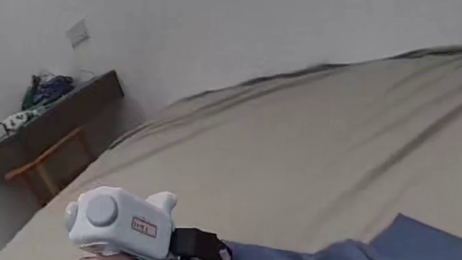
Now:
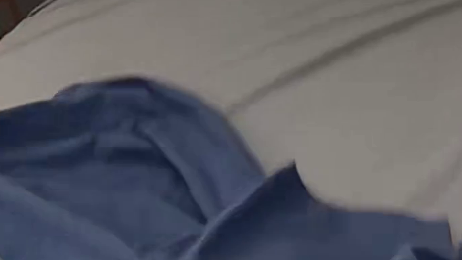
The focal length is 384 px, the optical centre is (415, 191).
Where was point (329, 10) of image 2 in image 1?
[402, 107]
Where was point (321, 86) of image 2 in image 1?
[423, 160]
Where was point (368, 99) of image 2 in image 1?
out of view
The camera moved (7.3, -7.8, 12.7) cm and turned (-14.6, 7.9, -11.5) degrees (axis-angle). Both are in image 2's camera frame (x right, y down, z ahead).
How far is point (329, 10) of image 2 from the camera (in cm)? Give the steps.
In image 1: (402, 107)
Lens distortion: too large to triangulate
Estimated depth ≈ 62.8 cm
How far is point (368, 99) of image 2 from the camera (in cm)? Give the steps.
In image 1: out of view, so can't triangulate
Estimated depth ≈ 45.3 cm
